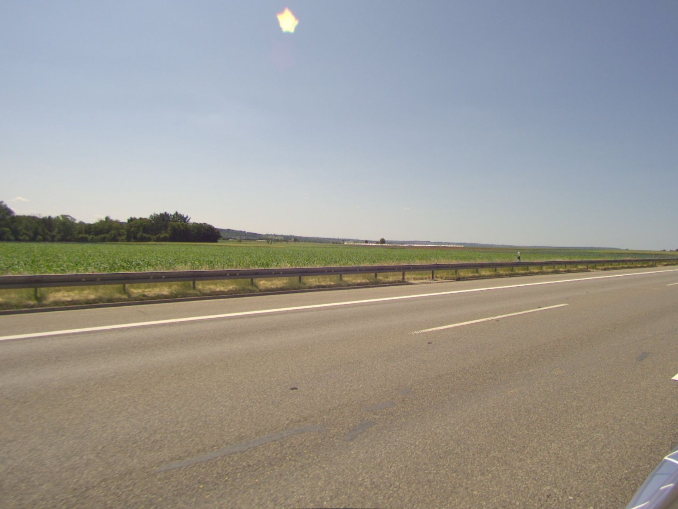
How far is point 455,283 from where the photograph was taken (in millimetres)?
18165

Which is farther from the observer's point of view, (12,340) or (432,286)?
(432,286)

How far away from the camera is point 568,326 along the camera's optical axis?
821 cm

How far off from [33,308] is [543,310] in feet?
40.2

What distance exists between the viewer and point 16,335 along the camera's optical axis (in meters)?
7.14

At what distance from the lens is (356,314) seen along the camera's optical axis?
9648 millimetres

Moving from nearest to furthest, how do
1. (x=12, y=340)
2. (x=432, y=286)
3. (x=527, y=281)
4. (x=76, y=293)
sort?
(x=12, y=340) < (x=76, y=293) < (x=432, y=286) < (x=527, y=281)

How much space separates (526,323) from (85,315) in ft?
30.7

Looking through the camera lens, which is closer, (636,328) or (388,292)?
(636,328)

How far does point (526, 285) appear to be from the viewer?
17631 mm

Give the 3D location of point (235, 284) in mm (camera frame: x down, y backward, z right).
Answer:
(959, -13961, -3410)

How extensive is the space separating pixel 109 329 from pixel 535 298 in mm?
11628

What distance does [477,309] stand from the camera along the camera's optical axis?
416 inches

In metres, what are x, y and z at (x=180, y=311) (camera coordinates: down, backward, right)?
(1.29, -9.92, -3.73)

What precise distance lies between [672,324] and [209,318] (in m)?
9.57

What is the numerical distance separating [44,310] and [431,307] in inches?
369

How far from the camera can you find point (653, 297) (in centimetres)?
1360

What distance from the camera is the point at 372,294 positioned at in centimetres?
1382

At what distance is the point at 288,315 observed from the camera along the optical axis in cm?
943

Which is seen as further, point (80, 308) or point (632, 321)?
point (80, 308)

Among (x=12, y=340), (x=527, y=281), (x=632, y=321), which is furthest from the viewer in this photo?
(x=527, y=281)

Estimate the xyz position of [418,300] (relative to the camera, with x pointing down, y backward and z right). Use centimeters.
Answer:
(128, -1203, 226)

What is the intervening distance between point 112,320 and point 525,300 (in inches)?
426
